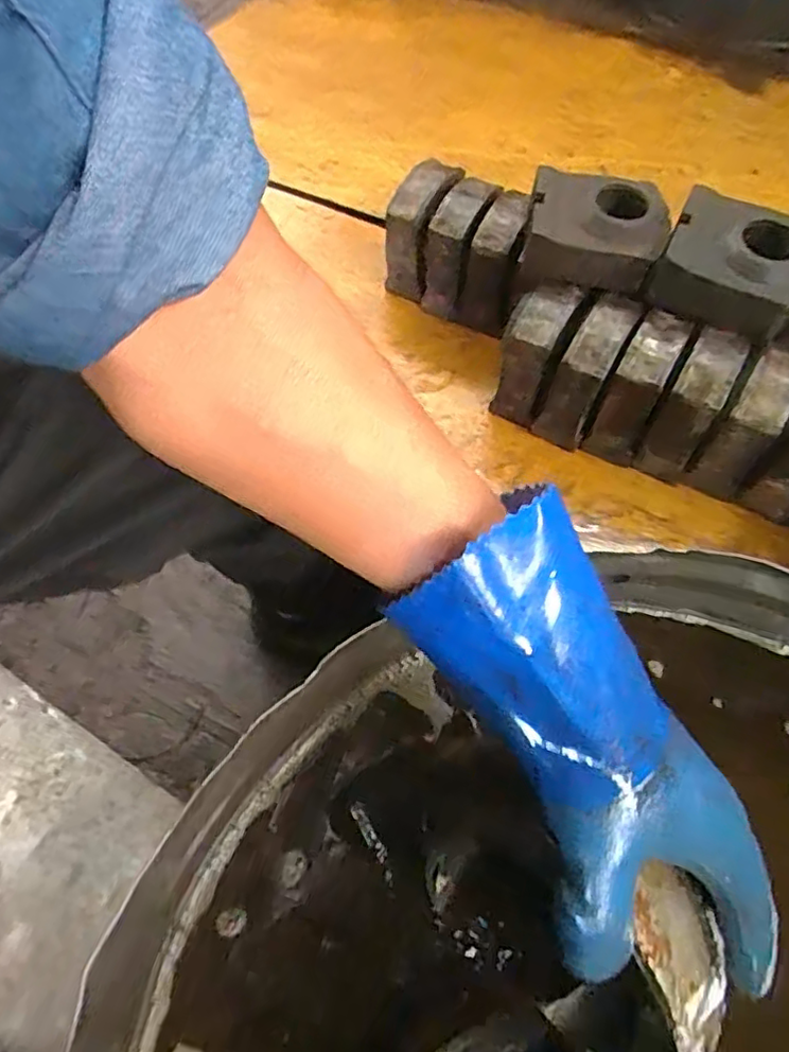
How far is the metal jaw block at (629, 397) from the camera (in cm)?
91.2
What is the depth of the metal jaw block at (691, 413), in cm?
88.9
